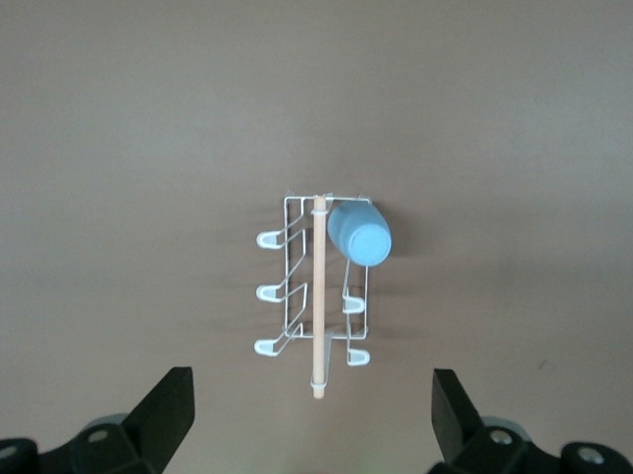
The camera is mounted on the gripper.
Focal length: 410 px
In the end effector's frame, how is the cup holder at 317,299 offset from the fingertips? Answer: left: 0.015 meters, down: 0.037 meters, forward: 0.316 meters
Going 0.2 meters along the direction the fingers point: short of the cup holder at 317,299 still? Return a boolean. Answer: true
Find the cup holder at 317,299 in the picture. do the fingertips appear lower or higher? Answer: lower
